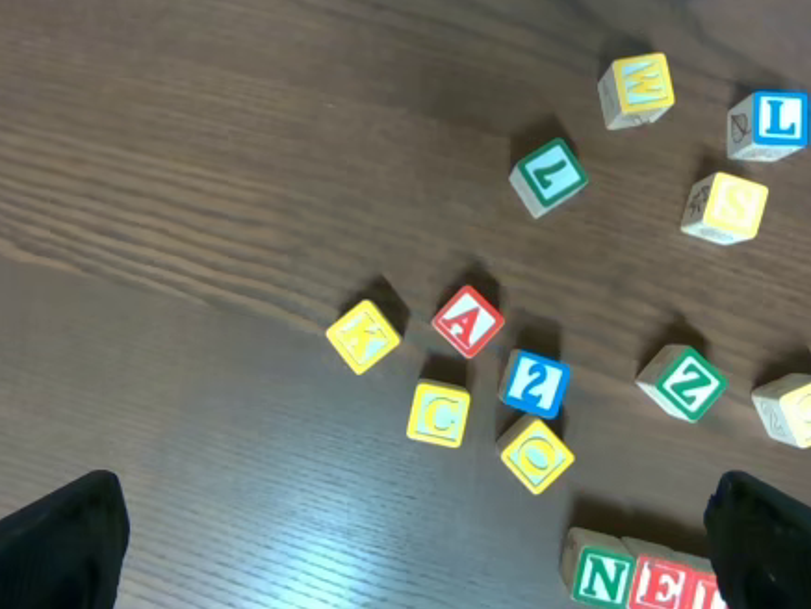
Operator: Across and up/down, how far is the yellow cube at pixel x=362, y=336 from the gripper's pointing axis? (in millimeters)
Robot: Left by 26 millimeters / down by 93 millimeters
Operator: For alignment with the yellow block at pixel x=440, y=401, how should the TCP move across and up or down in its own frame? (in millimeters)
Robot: Right by 16 millimeters / down by 122 millimeters
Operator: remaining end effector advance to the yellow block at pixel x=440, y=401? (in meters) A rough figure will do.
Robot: 0.19 meters
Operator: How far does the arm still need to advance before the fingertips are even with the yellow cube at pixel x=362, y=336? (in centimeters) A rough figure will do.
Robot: 21 centimeters
